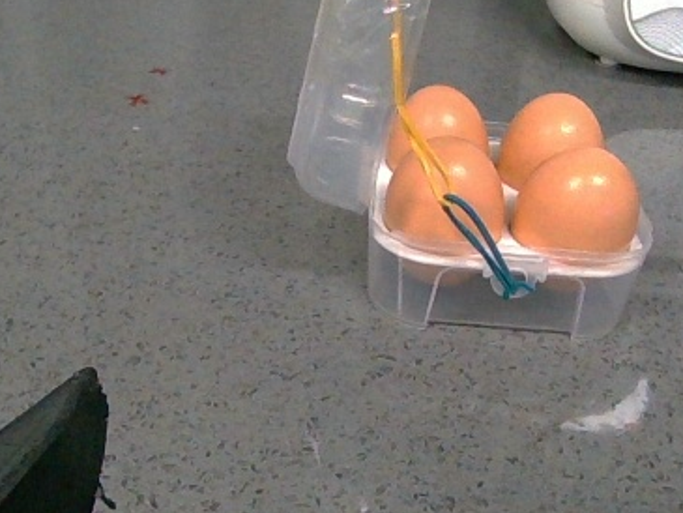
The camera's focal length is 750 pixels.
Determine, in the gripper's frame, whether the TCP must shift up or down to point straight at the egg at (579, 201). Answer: Go down.
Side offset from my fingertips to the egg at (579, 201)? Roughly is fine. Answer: Looks like 7cm to the right.
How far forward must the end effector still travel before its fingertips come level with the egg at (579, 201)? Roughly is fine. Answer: Still 14cm.
